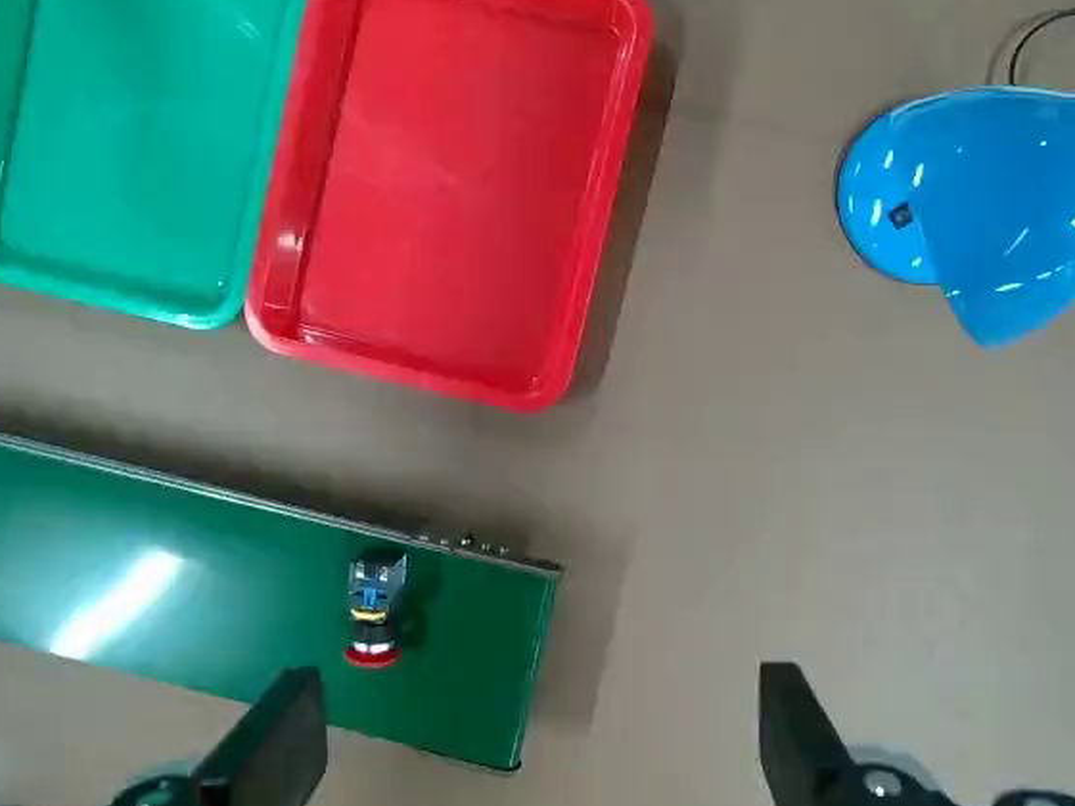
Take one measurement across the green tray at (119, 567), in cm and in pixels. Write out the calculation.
True size ≈ 15.3 cm
Edges: (223, 695), (268, 503)
Size in the image = sqrt((268 - 223)^2 + (695 - 503)^2) = 197 px
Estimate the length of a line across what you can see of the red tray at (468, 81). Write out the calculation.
True size ≈ 25.7 cm
Edges: (285, 129), (610, 204)
Size in the image = sqrt((610 - 285)^2 + (204 - 129)^2) = 334 px
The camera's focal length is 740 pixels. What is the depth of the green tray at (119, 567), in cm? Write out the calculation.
Depth = focal length * true size / size in the image = 740 * 15.3 / 197 = 57.5 cm
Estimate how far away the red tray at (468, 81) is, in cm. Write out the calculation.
Depth = focal length * true size / size in the image = 740 * 25.7 / 334 = 56.9 cm
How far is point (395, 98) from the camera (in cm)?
58.8
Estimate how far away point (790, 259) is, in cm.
58.1
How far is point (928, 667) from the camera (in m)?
0.593
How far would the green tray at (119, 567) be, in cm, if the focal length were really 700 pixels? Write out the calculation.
Depth = focal length * true size / size in the image = 700 * 15.3 / 197 = 54.4 cm
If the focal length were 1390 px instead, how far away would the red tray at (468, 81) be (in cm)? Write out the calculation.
Depth = focal length * true size / size in the image = 1390 * 25.7 / 334 = 107.0 cm
